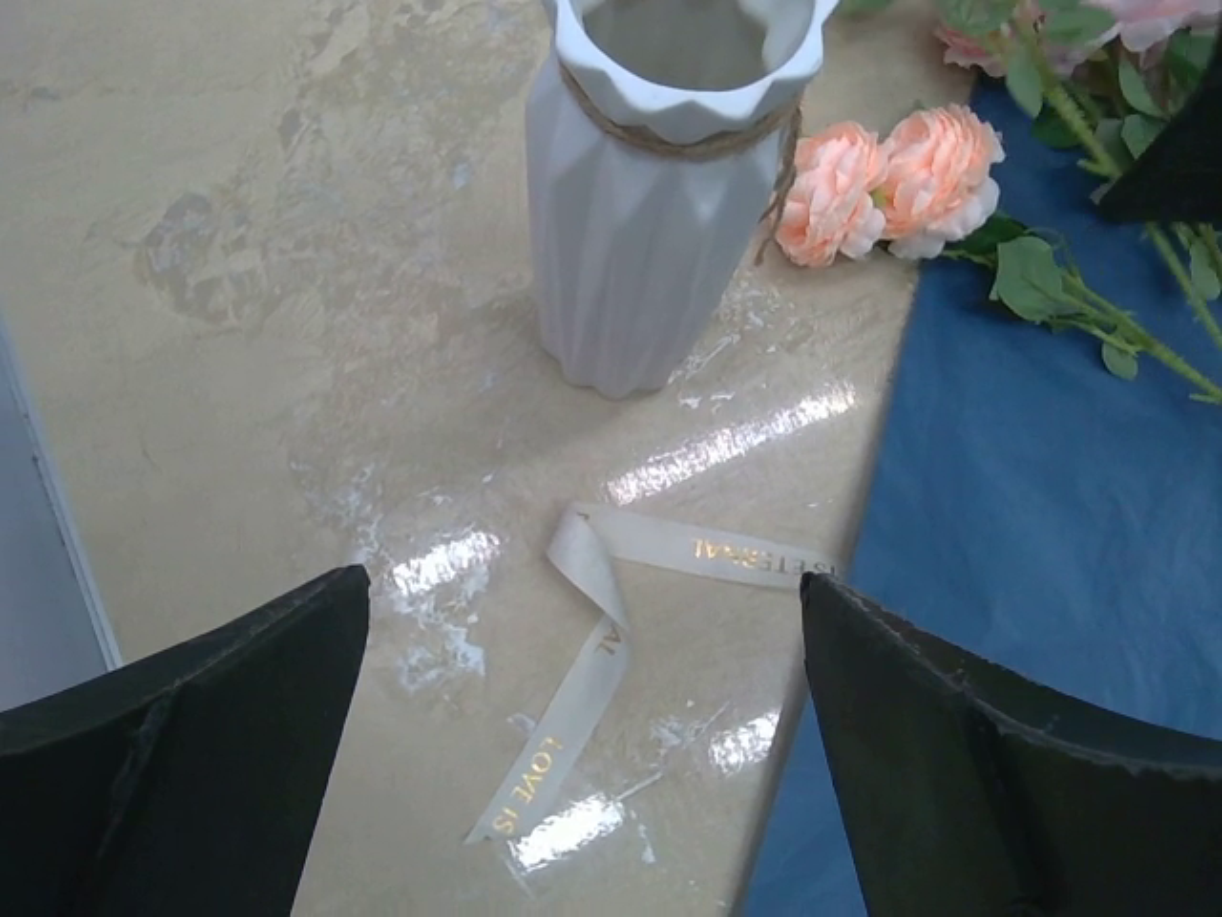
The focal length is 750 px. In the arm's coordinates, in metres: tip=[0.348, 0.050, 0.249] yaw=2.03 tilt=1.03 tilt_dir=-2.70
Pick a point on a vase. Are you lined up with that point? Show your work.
Vase: pixel (642, 234)
Where the gripper would land, going straight down: (587, 599)
Gap right in the picture ~ 0.015 m
Gap up in the picture ~ 0.102 m
Picture right, in the arm's axes = (cos(yaw), sin(yaw)) = (cos(2.03), sin(2.03)) = (-0.443, 0.896)
Picture up, in the arm's axes = (-sin(yaw), cos(yaw)) = (-0.896, -0.443)
Move = gap right * picture right + gap up * picture up = 0.015 * (-0.443, 0.896) + 0.102 * (-0.896, -0.443) = (-0.098, -0.032) m
Target = tip + move = (0.348, 0.050) + (-0.098, -0.032) = (0.250, 0.018) m
Length of the move = sqrt((-0.098)**2 + (-0.032)**2) = 0.103 m
Lined up (within 0.02 m)? 0.103 >= 0.02, so no
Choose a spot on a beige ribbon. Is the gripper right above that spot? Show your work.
Beige ribbon: pixel (596, 535)
Where the gripper would land, going straight down: (587, 599)
Gap right in the picture ~ 0.004 m
Gap up in the picture ~ 0.030 m
Picture right, in the arm's axes = (cos(yaw), sin(yaw)) = (cos(2.03), sin(2.03)) = (-0.443, 0.896)
Picture up, in the arm's axes = (-sin(yaw), cos(yaw)) = (-0.896, -0.443)
Move = gap right * picture right + gap up * picture up = 0.004 * (-0.443, 0.896) + 0.030 * (-0.896, -0.443) = (-0.029, -0.010) m
Target = tip + move = (0.348, 0.050) + (-0.029, -0.010) = (0.319, 0.040) m
Length of the move = sqrt((-0.029)**2 + (-0.010)**2) = 0.031 m
Lined up (within 0.02 m)? 0.031 >= 0.02, so no
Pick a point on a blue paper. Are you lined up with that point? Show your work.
Blue paper: pixel (1041, 526)
Where the gripper would land, going straight down: (587, 599)
Gap right in the picture ~ 0.246 m
Gap up in the picture ~ 0.040 m
Picture right, in the arm's axes = (cos(yaw), sin(yaw)) = (cos(2.03), sin(2.03)) = (-0.443, 0.896)
Picture up, in the arm's axes = (-sin(yaw), cos(yaw)) = (-0.896, -0.443)
Move = gap right * picture right + gap up * picture up = 0.246 * (-0.443, 0.896) + 0.040 * (-0.896, -0.443) = (-0.145, 0.203) m
Target = tip + move = (0.348, 0.050) + (-0.145, 0.203) = (0.203, 0.253) m
Length of the move = sqrt((-0.145)**2 + 0.203**2) = 0.249 m
Lined up (within 0.02 m)? 0.249 >= 0.02, so no
